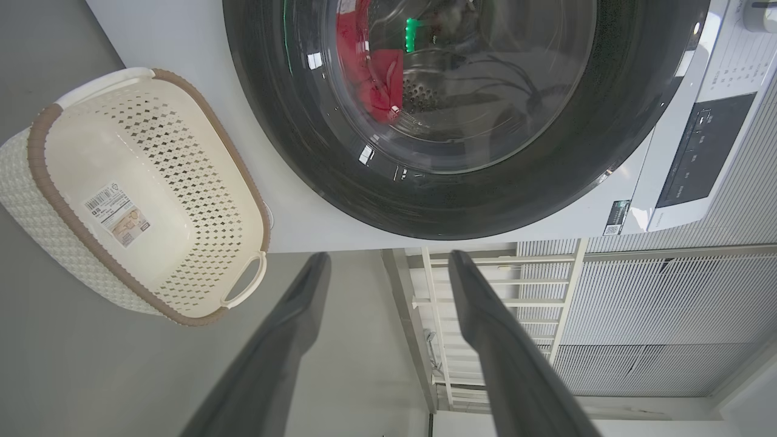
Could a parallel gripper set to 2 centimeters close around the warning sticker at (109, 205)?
nope
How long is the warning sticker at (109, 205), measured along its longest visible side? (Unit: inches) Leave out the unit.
3.0
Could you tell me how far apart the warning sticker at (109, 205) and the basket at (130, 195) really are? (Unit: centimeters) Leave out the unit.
3.3
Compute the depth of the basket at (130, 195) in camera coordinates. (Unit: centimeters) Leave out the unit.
40.8
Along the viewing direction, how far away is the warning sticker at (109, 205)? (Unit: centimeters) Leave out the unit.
38.0
